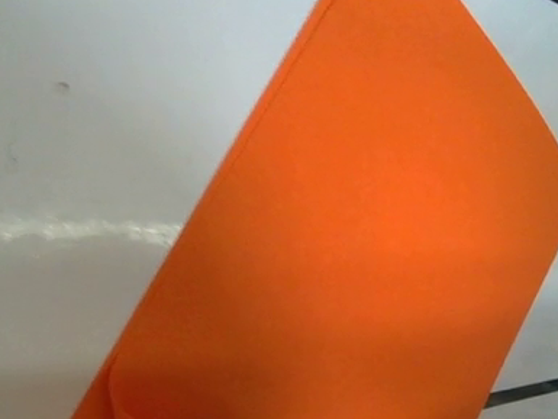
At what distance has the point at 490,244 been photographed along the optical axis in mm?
139

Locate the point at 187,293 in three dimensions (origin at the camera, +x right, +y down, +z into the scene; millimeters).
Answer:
(-14, 13, 89)

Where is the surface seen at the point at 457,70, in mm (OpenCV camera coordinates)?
(37, -29, 125)

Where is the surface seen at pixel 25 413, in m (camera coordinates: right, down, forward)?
(-0.035, 0.028, 0.074)

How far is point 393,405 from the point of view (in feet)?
0.400

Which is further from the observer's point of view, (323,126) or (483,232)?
(483,232)

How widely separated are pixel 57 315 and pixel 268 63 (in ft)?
0.168

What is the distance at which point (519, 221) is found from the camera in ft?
0.478

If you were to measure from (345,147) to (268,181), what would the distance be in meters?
0.018

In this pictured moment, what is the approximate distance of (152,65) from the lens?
8.2 cm

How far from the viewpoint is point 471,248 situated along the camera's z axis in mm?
134

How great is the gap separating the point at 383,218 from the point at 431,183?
15mm

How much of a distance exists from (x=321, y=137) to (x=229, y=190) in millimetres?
21

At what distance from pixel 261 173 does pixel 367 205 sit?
2.6 centimetres

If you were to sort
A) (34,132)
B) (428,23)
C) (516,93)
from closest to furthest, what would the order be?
(34,132), (428,23), (516,93)

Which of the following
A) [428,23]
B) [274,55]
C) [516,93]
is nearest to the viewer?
[274,55]

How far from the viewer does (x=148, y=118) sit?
0.083 metres

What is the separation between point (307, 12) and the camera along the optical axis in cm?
9.9

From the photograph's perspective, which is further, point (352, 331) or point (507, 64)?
point (507, 64)

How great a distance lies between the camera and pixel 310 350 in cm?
10.6

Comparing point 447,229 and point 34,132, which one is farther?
point 447,229

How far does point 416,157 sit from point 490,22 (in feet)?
0.120

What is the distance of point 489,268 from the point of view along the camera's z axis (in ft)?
0.457
